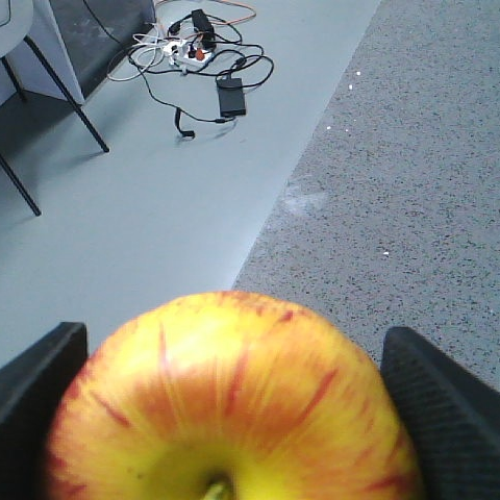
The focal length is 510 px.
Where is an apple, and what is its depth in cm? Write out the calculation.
Position in the image: (224, 395)
Edge pixels: (64, 395), (388, 395)
Size in the image = 388 - 64 = 324 px
True size ≈ 6.0 cm
Distance from the camera = focal length × true size / size in the image = 510 × 6.0 / 324 = 9.4 cm
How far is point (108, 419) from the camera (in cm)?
8.9
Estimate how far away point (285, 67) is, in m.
2.156
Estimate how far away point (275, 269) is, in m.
0.520
